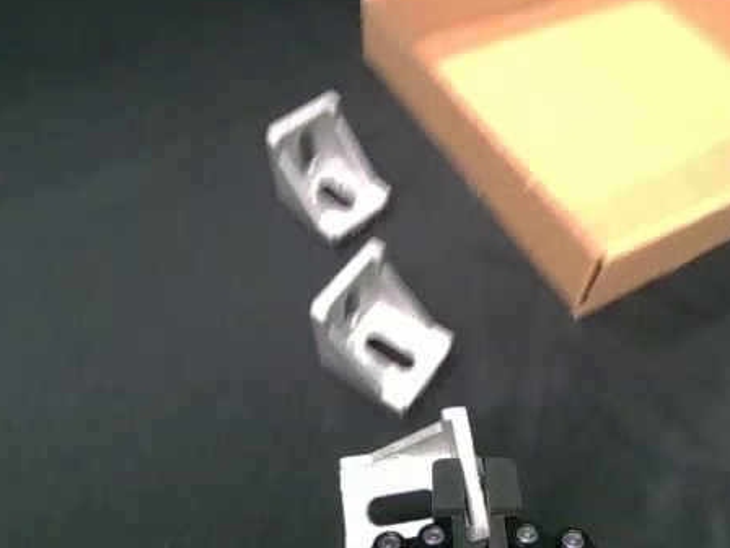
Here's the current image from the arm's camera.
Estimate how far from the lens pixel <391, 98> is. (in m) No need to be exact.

0.34 m.

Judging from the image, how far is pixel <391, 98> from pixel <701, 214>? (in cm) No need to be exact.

17 cm.

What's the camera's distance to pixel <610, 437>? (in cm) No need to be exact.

23 cm.

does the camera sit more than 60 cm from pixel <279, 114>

Nope.

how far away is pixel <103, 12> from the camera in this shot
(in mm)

389 mm.

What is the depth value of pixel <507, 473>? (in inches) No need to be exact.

6 in.

